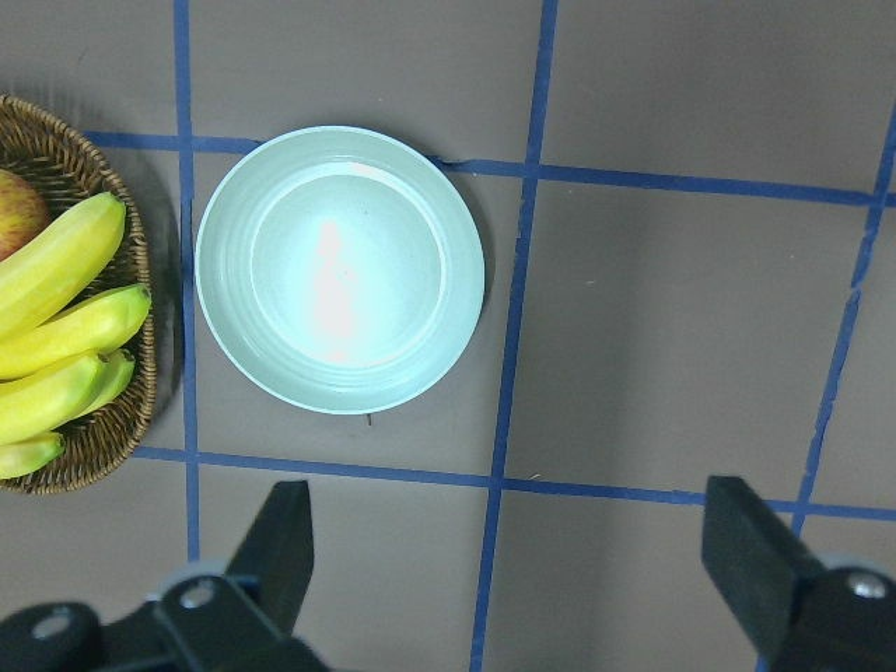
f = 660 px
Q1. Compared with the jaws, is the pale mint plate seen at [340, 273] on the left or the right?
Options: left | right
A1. left

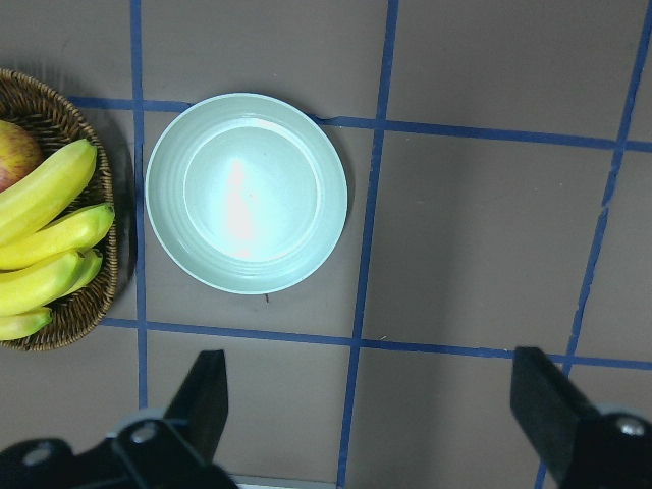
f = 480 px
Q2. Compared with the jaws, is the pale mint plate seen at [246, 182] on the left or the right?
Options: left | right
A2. left

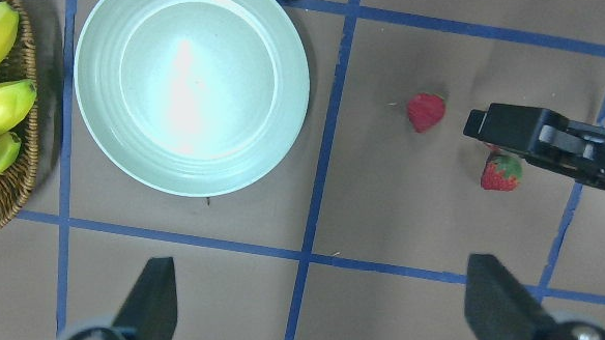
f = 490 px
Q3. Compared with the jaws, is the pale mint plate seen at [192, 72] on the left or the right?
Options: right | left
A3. left

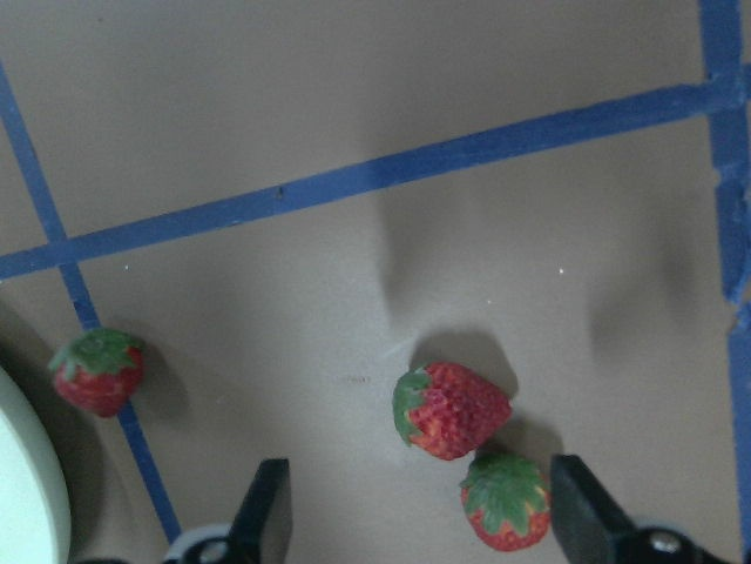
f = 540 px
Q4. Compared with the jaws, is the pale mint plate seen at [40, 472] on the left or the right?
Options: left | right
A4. left

